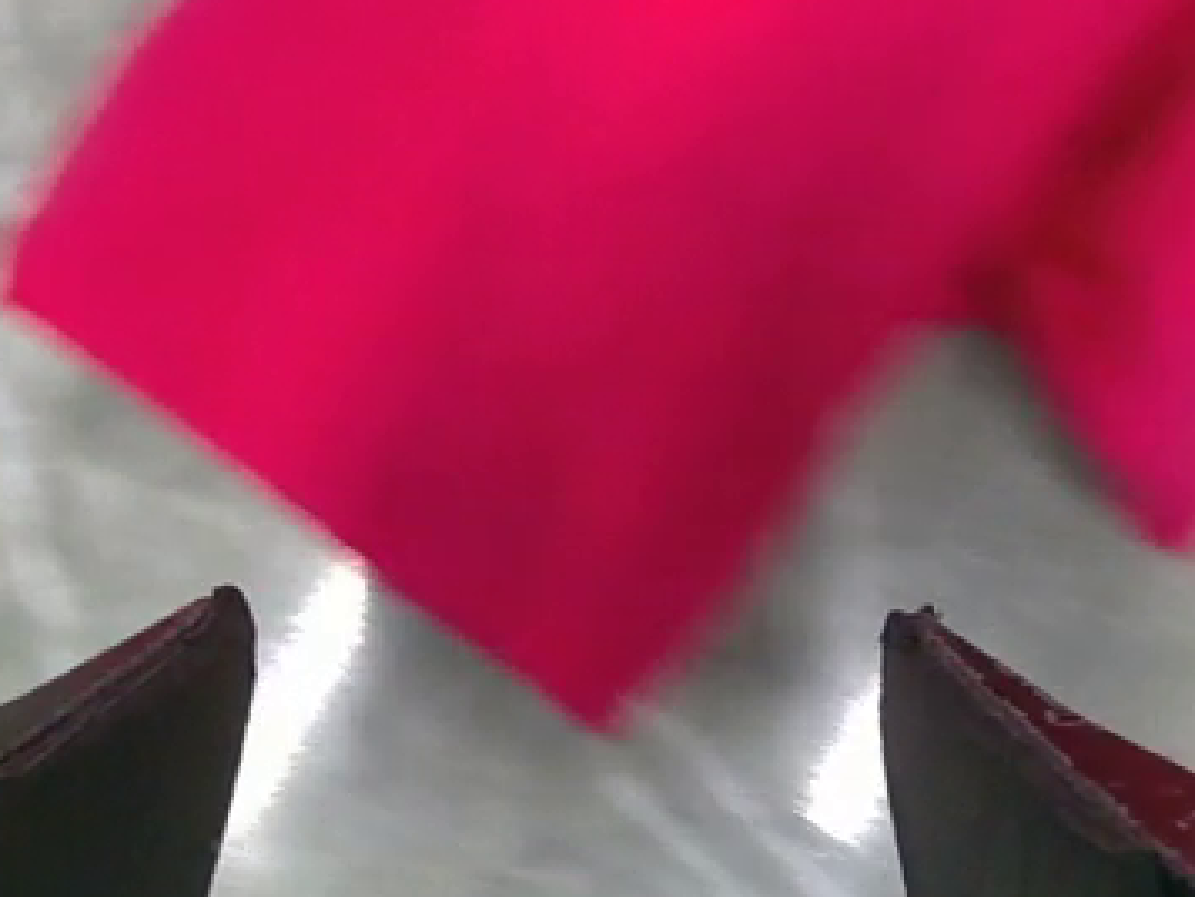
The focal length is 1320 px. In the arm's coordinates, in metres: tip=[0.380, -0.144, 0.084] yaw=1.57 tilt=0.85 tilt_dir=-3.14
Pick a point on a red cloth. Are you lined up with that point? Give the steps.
Red cloth: at (741, 21)
Where the gripper would land, going straight down: (578, 594)
Offset right in the picture ≈ 0.022 m
Offset up in the picture ≈ 0.080 m
Picture right, in the arm's axes = (cos(yaw), sin(yaw)) = (cos(1.57), sin(1.57)) = (0.001, 1.000)
Picture up, in the arm's axes = (-sin(yaw), cos(yaw)) = (-1.000, 0.001)
Move = offset right × picture right + offset up × picture up = 0.022 × (0.001, 1.000) + 0.080 × (-1.000, 0.001) = (-0.080, 0.022) m
Target = tip + move = (0.380, -0.144) + (-0.080, 0.022) = (0.300, -0.122) m
Distance to move = √((-0.080)² + 0.022²) = 0.083 m
Lined up (within 0.02 m)? 0.083 ≥ 0.02, so no
